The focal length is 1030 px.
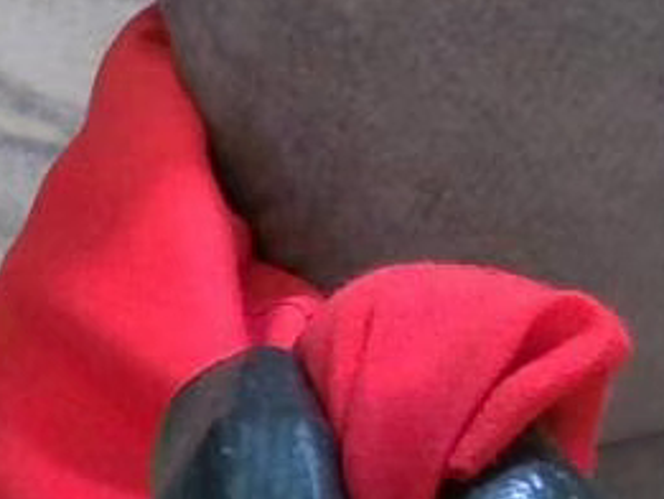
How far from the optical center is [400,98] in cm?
24.1

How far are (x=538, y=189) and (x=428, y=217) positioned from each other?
2.5 cm

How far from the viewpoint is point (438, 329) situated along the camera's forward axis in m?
0.072

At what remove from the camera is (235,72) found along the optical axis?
25.6cm

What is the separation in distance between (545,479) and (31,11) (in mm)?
904

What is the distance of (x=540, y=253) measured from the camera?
0.249 metres

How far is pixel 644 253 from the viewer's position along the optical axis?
0.253 meters

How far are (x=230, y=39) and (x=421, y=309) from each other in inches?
7.51

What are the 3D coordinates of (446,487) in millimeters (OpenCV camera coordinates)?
(7, 15, 65)

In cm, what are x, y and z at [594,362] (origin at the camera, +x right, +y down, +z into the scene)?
(1.8, 0.8, 7.5)

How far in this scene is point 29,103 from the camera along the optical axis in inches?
33.93

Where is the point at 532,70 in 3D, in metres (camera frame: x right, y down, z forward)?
(0.042, -0.039, 0.238)

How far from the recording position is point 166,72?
0.923 ft

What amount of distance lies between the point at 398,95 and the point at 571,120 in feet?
0.125

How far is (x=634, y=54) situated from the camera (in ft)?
0.784

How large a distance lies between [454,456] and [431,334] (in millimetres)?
10

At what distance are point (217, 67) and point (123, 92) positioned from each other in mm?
40

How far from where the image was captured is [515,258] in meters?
0.249
